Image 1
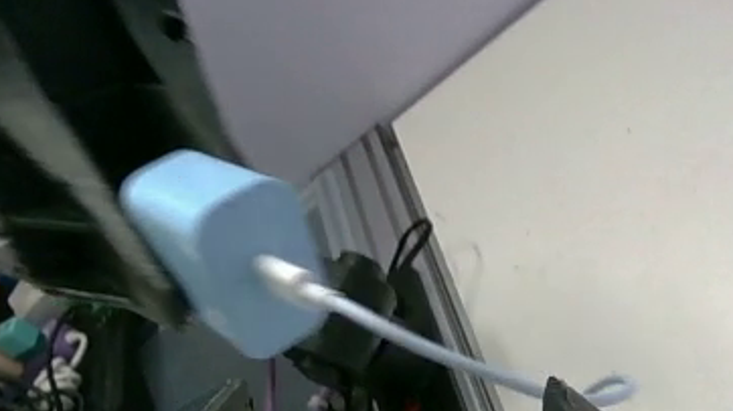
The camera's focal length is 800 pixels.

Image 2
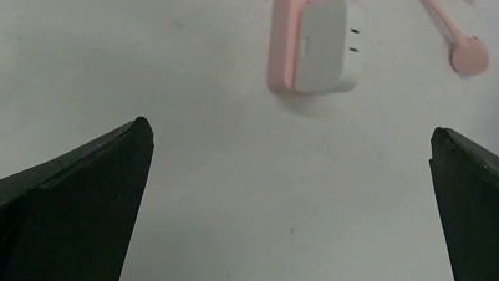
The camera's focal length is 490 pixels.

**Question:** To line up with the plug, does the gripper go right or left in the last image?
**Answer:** right

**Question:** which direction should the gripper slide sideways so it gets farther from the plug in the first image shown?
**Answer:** right

